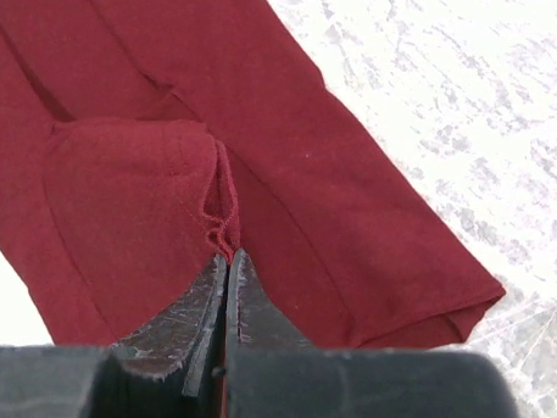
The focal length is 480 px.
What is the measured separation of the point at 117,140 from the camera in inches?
11.34

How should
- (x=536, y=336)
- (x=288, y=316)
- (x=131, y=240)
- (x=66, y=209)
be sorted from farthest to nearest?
(x=536, y=336) > (x=288, y=316) > (x=66, y=209) > (x=131, y=240)

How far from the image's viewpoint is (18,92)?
1.093ft

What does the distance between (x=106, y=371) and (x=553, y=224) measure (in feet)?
1.336

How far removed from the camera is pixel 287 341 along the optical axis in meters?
0.081

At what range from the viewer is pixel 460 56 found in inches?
15.21

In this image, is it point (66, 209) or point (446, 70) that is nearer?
point (66, 209)

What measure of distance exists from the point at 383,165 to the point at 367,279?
0.084m

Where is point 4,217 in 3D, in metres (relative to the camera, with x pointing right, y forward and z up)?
(-0.191, 0.321, -0.006)

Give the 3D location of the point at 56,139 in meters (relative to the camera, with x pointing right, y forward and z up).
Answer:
(-0.155, 0.325, 0.049)

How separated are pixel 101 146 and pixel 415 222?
220 mm

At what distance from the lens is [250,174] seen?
344 millimetres

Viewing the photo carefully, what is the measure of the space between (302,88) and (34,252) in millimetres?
223

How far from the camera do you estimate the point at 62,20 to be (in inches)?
13.61

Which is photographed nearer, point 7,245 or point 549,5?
point 7,245

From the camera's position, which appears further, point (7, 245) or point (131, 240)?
point (7, 245)

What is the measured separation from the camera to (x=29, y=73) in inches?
13.25

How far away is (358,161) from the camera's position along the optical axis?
353 millimetres

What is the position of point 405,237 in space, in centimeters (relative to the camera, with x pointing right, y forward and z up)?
(8.9, 34.6, -2.0)

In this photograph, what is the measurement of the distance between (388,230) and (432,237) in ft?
0.101

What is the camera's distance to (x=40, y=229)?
1.048 ft

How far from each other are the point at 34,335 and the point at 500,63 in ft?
1.327

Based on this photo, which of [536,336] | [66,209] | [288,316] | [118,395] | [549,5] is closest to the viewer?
[118,395]
